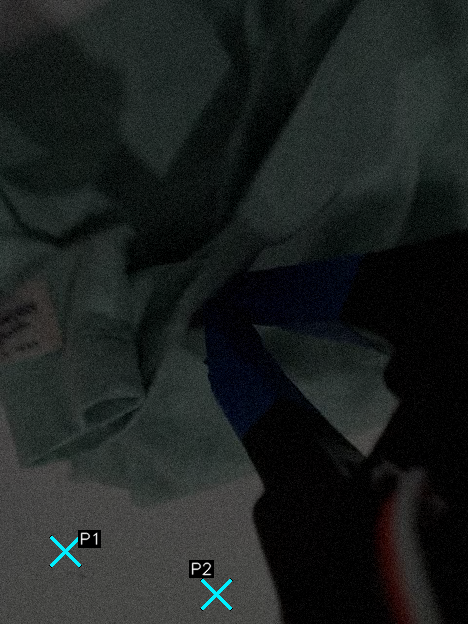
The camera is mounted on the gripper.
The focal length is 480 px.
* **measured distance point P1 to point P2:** 10 centimetres
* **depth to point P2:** 30 centimetres
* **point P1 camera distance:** 27 centimetres
